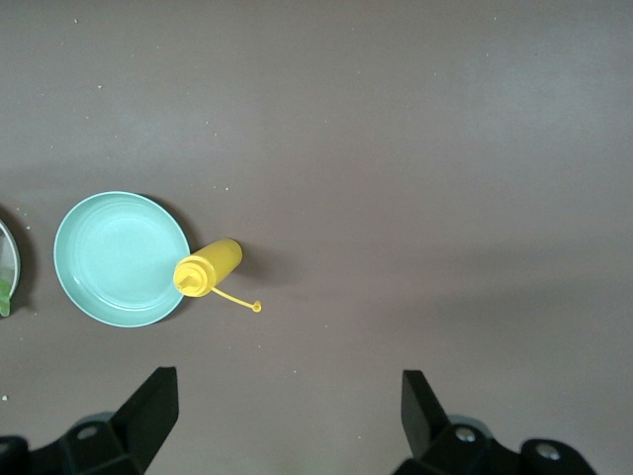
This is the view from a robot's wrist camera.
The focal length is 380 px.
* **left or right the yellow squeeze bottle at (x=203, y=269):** left
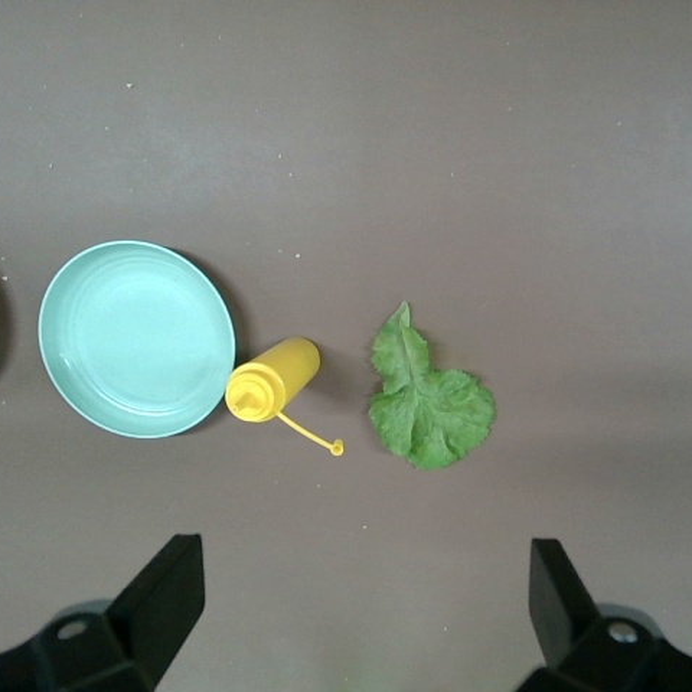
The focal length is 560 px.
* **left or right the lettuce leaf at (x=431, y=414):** right
